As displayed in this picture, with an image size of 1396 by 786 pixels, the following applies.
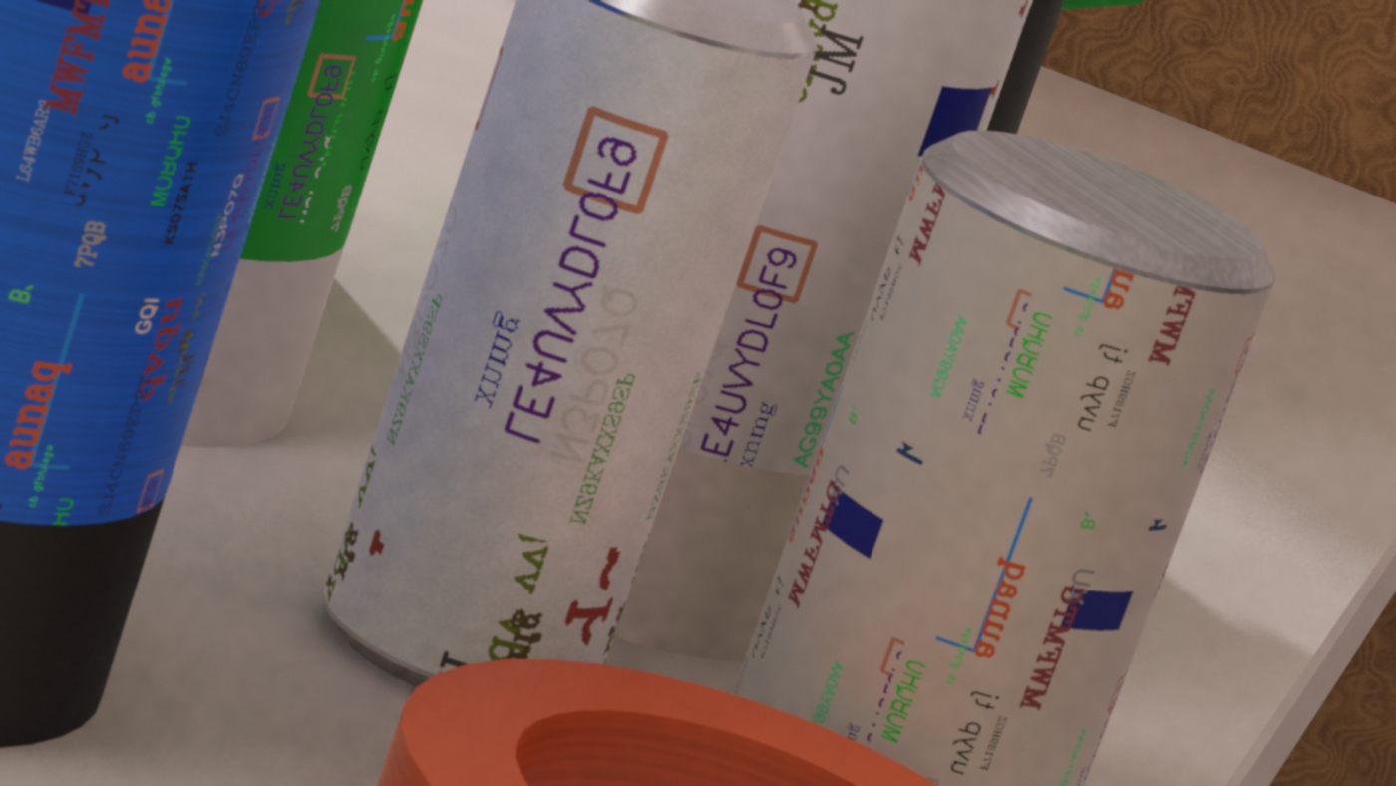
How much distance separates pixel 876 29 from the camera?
88.3 cm

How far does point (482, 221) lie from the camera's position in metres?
0.837

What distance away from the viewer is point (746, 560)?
3.007 feet

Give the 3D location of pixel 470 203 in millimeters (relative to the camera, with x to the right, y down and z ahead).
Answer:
(-40, -33, 841)

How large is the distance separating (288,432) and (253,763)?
0.178 meters

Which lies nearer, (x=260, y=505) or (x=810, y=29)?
(x=810, y=29)

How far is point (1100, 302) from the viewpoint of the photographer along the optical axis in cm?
81.6

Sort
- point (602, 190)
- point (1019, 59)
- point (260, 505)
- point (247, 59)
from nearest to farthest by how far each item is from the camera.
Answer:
1. point (247, 59)
2. point (602, 190)
3. point (260, 505)
4. point (1019, 59)

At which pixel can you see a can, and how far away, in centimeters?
(1008,462), 82.4 centimeters

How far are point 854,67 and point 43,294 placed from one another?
0.657 ft

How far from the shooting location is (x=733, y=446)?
2.972 ft

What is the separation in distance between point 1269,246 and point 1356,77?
139mm

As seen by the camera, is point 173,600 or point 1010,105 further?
point 1010,105

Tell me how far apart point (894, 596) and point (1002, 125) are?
0.291 meters

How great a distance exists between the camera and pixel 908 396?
0.832 m

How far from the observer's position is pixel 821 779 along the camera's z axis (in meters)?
0.815

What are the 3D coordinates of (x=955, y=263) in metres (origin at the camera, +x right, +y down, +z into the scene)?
(0.045, -0.022, 0.825)

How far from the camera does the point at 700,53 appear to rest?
32.25 inches
